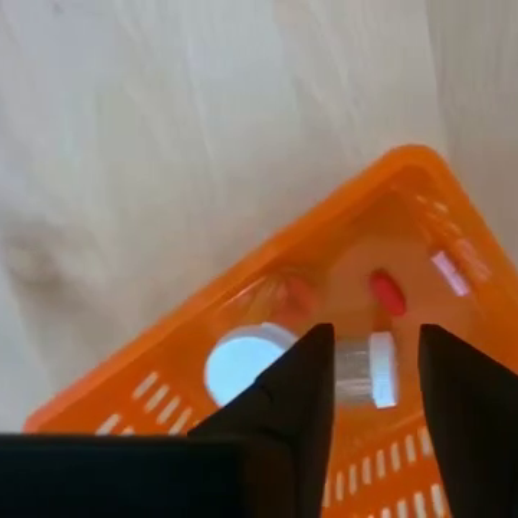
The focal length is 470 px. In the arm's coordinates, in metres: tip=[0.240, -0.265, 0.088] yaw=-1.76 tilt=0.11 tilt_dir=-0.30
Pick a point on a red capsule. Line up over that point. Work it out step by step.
Red capsule: at (386, 294)
Where the gripper would land: (355, 273)
Offset right in the image ≈ 0.012 m
Offset up in the image ≈ -0.007 m
Image right, in the arm's axes = (cos(yaw), sin(yaw)) = (cos(-1.76), sin(-1.76)) = (-0.188, -0.982)
Image up, in the arm's axes = (-sin(yaw), cos(yaw)) = (0.982, -0.188)
Move = offset right × image right + offset up × image up = 0.012 × (-0.188, -0.982) + (-0.007) × (0.982, -0.188) = (-0.009, -0.010) m
New position = tip + move = (0.240, -0.265) + (-0.009, -0.010) = (0.231, -0.275) m
Length of the move = √((-0.009)² + (-0.010)²) = 0.013 m
Lined up already (within 0.02 m)? 0.013 < 0.02, so yes
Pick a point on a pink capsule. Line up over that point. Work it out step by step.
Pink capsule: at (451, 269)
Where the gripper would land: (355, 273)
Offset right in the image ≈ 0.034 m
Offset up in the image ≈ 0.001 m
Image right, in the arm's axes = (cos(yaw), sin(yaw)) = (cos(-1.76), sin(-1.76)) = (-0.188, -0.982)
Image up, in the arm's axes = (-sin(yaw), cos(yaw)) = (0.982, -0.188)
Move = offset right × image right + offset up × image up = 0.034 × (-0.188, -0.982) + 0.001 × (0.982, -0.188) = (-0.005, -0.034) m
New position = tip + move = (0.240, -0.265) + (-0.005, -0.034) = (0.235, -0.299) m
Length of the move = √((-0.005)² + (-0.034)²) = 0.034 m
Lined up already (within 0.02 m)? 0.034 ≥ 0.02, so no
